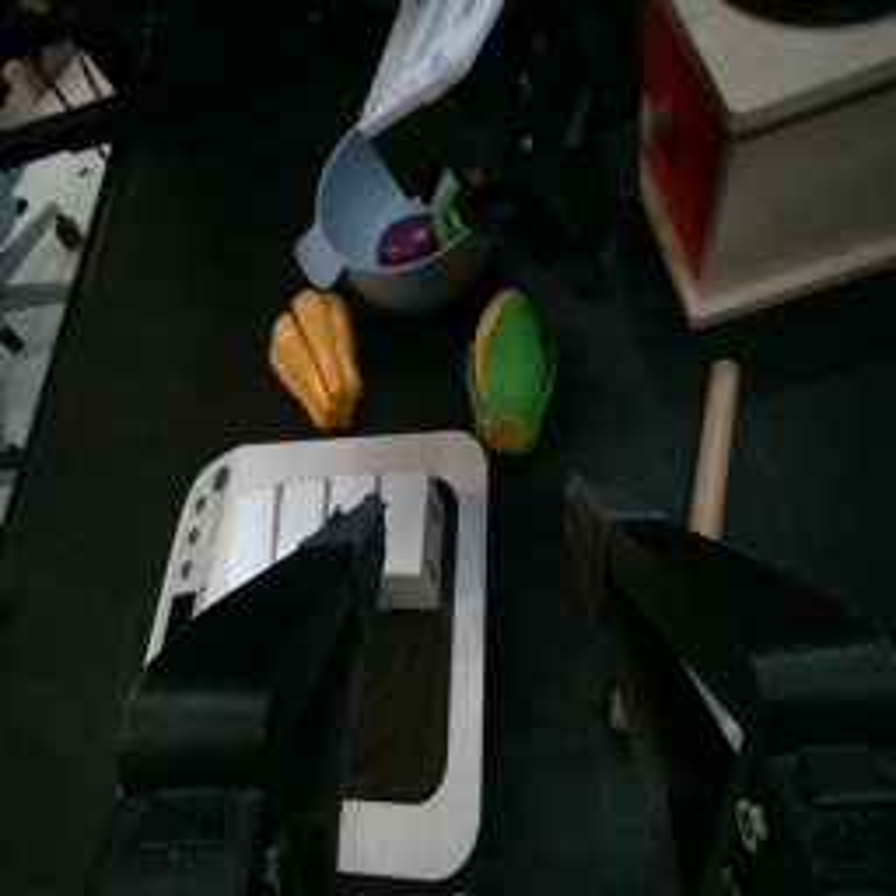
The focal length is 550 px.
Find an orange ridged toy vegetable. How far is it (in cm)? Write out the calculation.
Position in the image: (316, 362)
Endpoints: (274, 369), (356, 352)
Size in the image = sqrt((356 - 274)**2 + (369 - 352)**2) = 84 px
Physical size ~ 4.5 cm
Distance = focal length * physical size / size in the image = 550 * 4.5 / 84 = 29.5 cm
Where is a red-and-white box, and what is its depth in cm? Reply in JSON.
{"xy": [792, 145], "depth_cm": 20.3}
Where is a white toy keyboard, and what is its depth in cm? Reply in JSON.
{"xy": [411, 544], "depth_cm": 20.5}
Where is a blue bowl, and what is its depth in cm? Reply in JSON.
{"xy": [379, 208], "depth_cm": 32.9}
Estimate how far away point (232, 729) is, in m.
0.070
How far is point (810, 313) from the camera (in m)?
0.260
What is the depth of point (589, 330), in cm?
28.1
